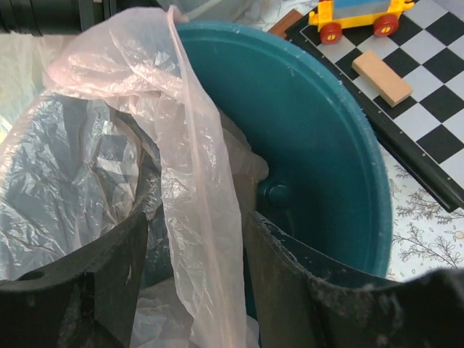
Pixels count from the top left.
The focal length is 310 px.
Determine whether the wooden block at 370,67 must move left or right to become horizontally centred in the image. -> left
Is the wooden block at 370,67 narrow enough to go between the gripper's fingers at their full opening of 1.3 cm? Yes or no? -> no
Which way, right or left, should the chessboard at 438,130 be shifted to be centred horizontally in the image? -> left
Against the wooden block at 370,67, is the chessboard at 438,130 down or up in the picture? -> down
